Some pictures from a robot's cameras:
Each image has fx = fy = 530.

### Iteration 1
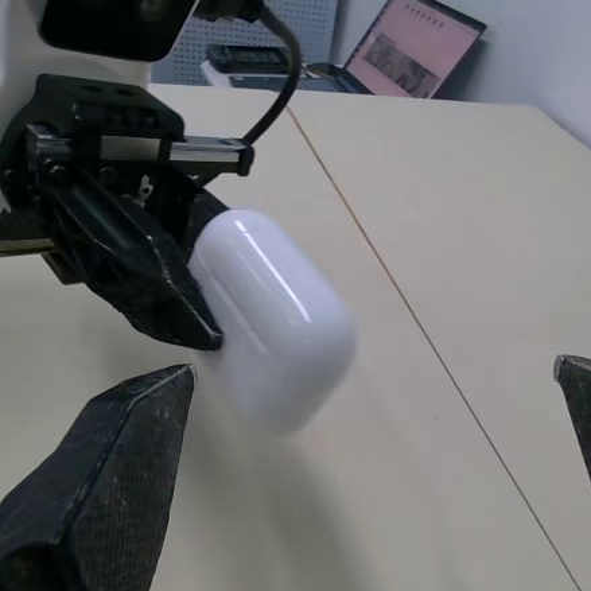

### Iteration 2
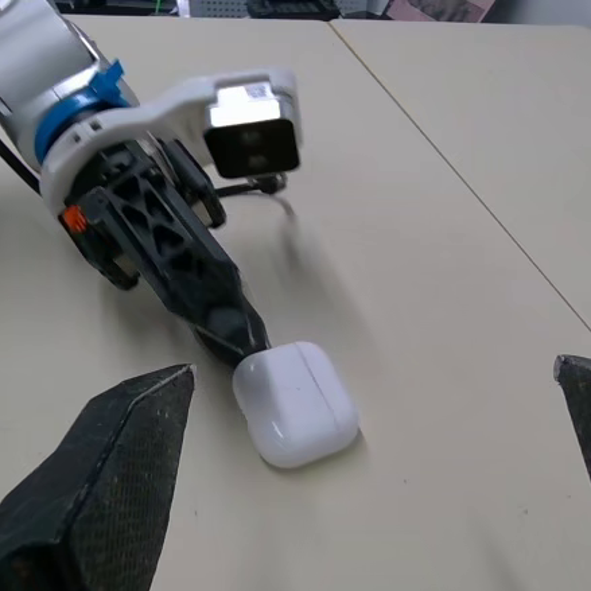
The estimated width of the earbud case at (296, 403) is 5 centimetres.
